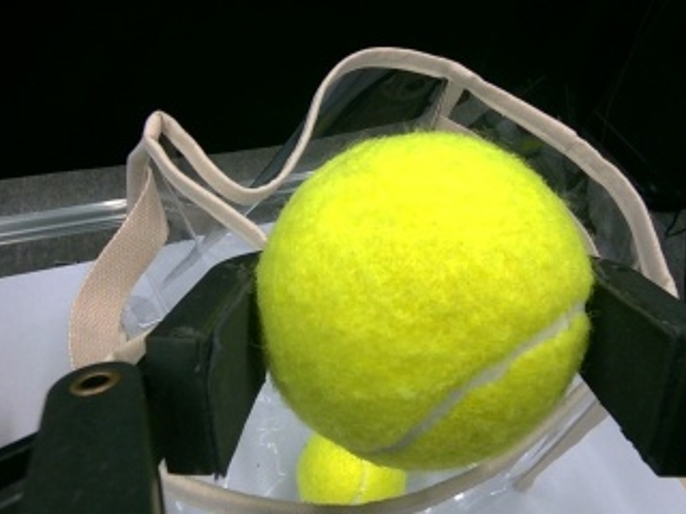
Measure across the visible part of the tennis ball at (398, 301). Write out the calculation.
Real size: about 5.8 cm
Endpoints: (258, 301), (584, 301)
Size in pixels = 584 - 258 = 326 px
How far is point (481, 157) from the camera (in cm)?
8.3
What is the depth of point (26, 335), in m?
0.348
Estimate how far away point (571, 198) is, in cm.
26.4
